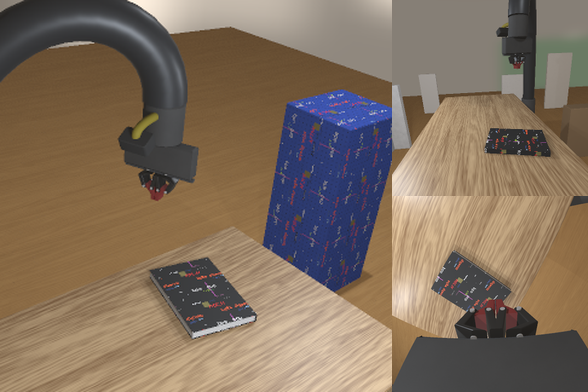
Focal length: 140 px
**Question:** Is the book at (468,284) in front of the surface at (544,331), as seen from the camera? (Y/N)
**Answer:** Y.

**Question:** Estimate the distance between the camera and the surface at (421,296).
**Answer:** 43 cm.

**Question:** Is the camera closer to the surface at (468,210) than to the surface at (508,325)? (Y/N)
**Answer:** N.

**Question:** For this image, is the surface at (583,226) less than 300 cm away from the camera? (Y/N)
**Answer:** Y.

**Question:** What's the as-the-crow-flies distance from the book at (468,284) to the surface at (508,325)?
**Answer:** 28 cm.

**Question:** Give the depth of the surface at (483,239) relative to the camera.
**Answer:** 35 cm.

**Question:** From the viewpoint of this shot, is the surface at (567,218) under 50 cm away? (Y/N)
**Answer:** N.

